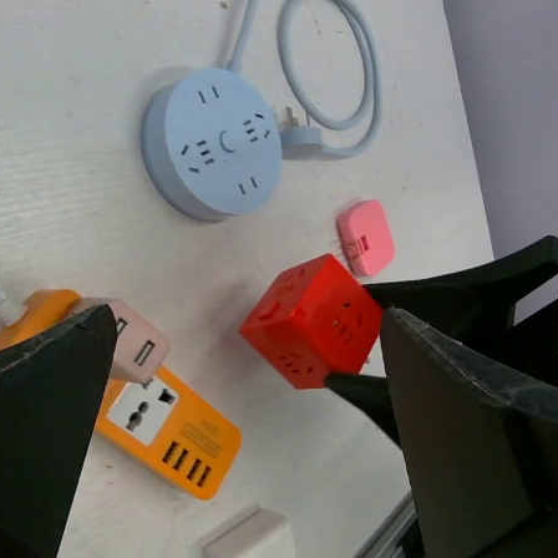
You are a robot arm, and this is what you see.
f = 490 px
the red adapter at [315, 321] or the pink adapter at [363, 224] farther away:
the pink adapter
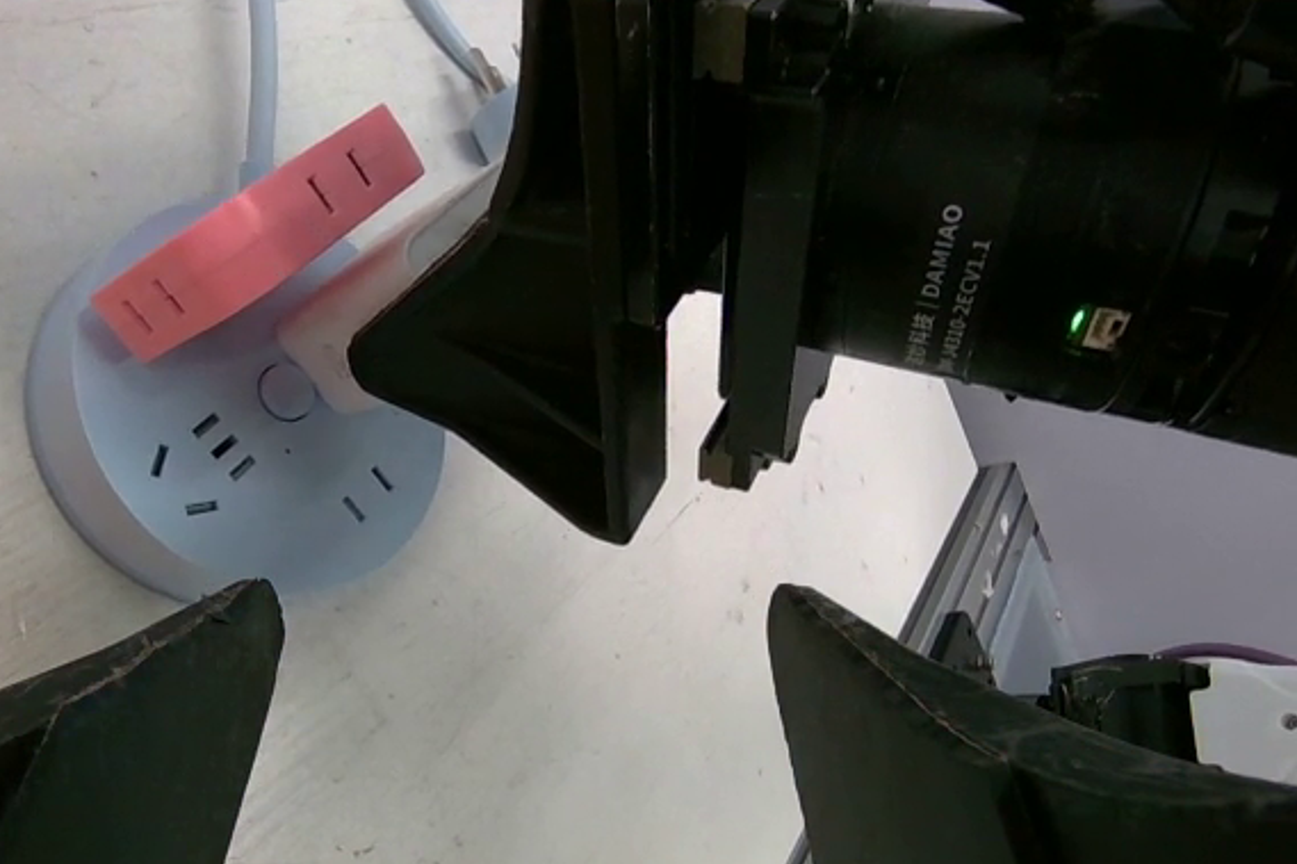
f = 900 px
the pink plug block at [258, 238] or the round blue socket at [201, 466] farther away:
the round blue socket
